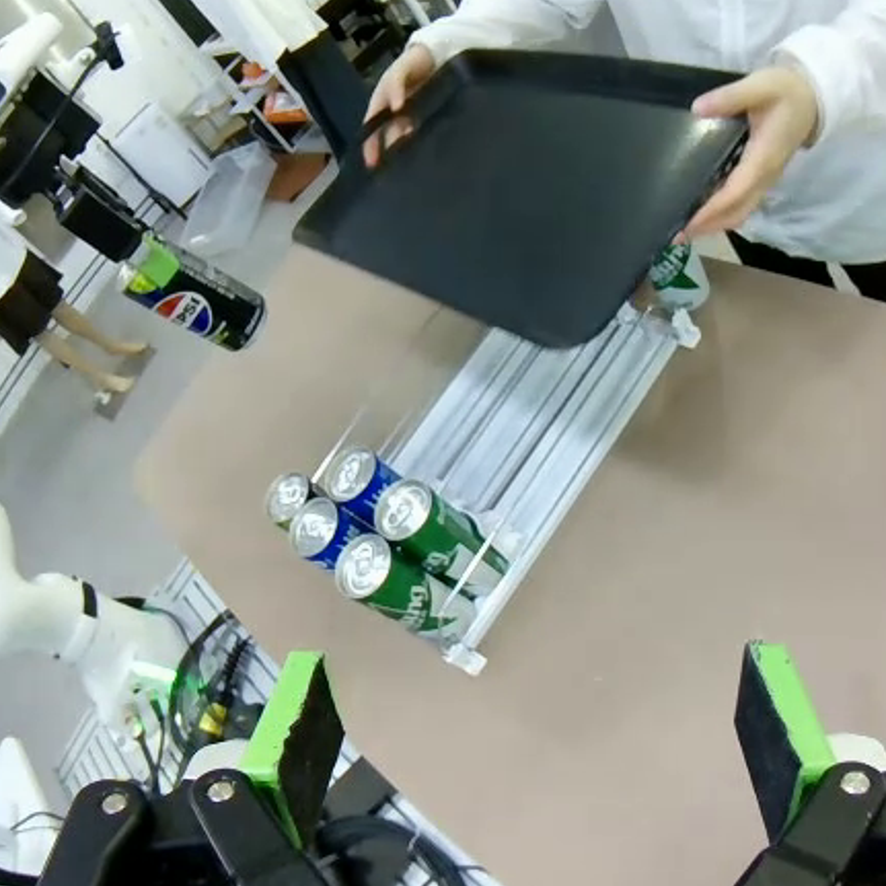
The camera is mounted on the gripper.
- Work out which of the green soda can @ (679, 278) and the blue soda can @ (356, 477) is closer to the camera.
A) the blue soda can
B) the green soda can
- A
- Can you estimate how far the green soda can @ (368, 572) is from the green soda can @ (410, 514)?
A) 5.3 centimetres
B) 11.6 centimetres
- A
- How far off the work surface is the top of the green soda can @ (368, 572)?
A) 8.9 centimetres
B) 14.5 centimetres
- B
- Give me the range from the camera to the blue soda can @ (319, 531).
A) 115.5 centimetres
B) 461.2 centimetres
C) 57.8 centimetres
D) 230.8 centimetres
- C
